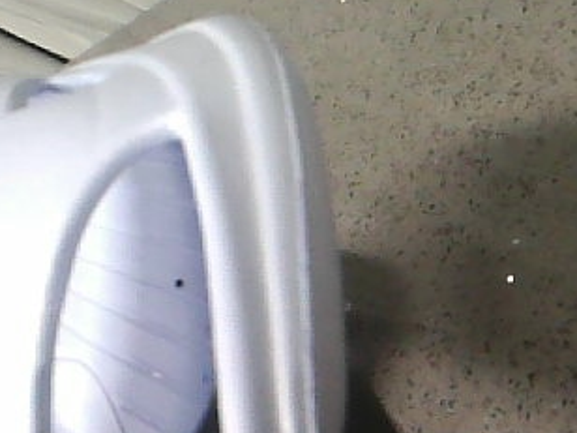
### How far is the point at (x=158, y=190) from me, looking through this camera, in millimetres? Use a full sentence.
The estimated depth of the point at (x=158, y=190) from the camera is 161 mm.

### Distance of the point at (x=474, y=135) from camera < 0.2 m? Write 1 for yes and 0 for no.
0

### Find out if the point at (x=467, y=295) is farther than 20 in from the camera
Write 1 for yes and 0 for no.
0

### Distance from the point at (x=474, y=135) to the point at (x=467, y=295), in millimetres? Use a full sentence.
The point at (x=467, y=295) and the point at (x=474, y=135) sit about 71 mm from each other.

